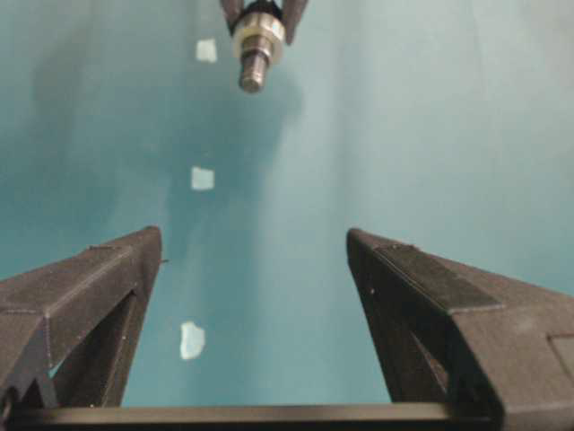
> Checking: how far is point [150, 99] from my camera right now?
about 33.4 cm
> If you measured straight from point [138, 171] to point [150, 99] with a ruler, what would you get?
about 4.9 cm
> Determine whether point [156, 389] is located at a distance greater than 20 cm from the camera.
yes
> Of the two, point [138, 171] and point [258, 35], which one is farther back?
point [138, 171]
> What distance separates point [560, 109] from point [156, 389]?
about 30.7 cm
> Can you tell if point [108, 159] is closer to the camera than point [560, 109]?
yes
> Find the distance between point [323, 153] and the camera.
about 33.5 cm
